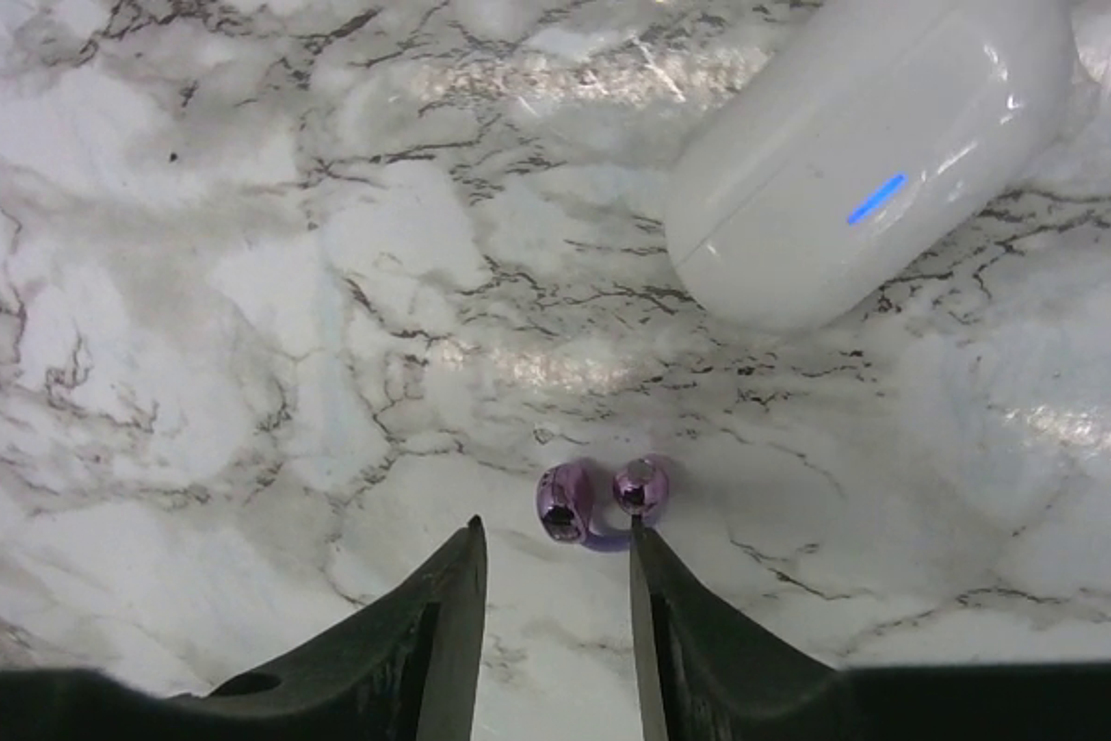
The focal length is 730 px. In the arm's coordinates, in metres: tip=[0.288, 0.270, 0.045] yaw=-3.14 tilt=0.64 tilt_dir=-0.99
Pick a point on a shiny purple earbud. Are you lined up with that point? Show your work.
Shiny purple earbud: pixel (641, 483)
Spot straight below the gripper: (594, 505)
Error right in the image ≈ 0.011 m
Error up in the image ≈ 0.006 m
Image right, in the arm's axes = (cos(yaw), sin(yaw)) = (cos(-3.14), sin(-3.14)) = (-1.000, -0.002)
Image up, in the arm's axes = (-sin(yaw), cos(yaw)) = (0.002, -1.000)
Move = error right × image right + error up × image up = 0.011 × (-1.000, -0.002) + 0.006 × (0.002, -1.000) = (-0.011, -0.006) m
Goal = tip + move = (0.288, 0.270) + (-0.011, -0.006) = (0.277, 0.264) m
Distance to move = √((-0.011)² + (-0.006)²) = 0.013 m
Lined up (within 0.02 m)? 0.013 < 0.02, so yes
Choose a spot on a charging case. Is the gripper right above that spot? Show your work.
Charging case: pixel (901, 110)
Spot straight below the gripper: (594, 505)
Error right in the image ≈ 0.055 m
Error up in the image ≈ 0.080 m
Image right, in the arm's axes = (cos(yaw), sin(yaw)) = (cos(-3.14), sin(-3.14)) = (-1.000, -0.002)
Image up, in the arm's axes = (-sin(yaw), cos(yaw)) = (0.002, -1.000)
Move = error right × image right + error up × image up = 0.055 × (-1.000, -0.002) + 0.080 × (0.002, -1.000) = (-0.055, -0.080) m
Goal = tip + move = (0.288, 0.270) + (-0.055, -0.080) = (0.233, 0.190) m
Distance to move = √((-0.055)² + (-0.080)²) = 0.097 m
Lined up (within 0.02 m)? 0.097 ≥ 0.02, so no
